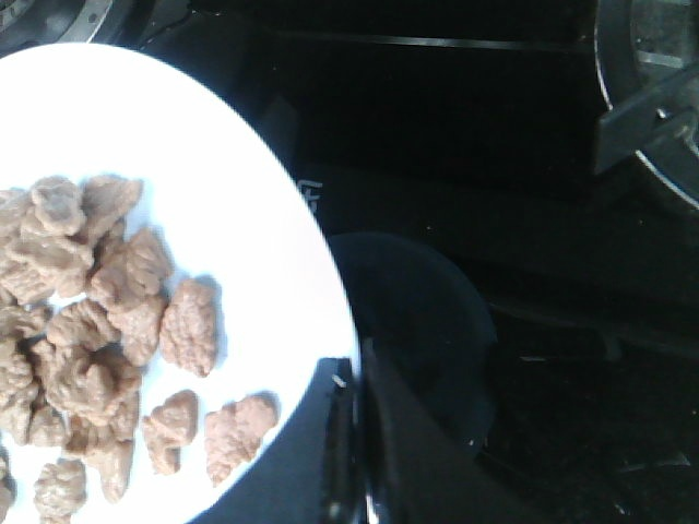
**If the plate seen at column 89, row 109 were slid sideways to the farther side edge of the photo, which edge would it reach, left or right?**
right

**Which way should a virtual pan shift the view, right or left, so that the plate seen at column 89, row 109 drifts toward the edge?**
right

